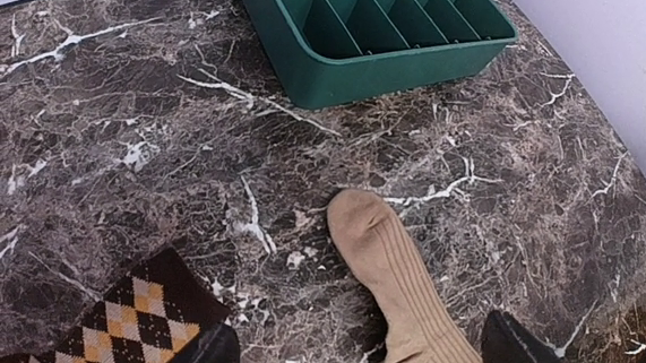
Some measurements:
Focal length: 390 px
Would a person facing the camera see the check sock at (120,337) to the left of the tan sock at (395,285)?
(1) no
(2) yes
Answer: (1)
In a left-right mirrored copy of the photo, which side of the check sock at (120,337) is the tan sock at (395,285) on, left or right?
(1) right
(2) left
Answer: (2)
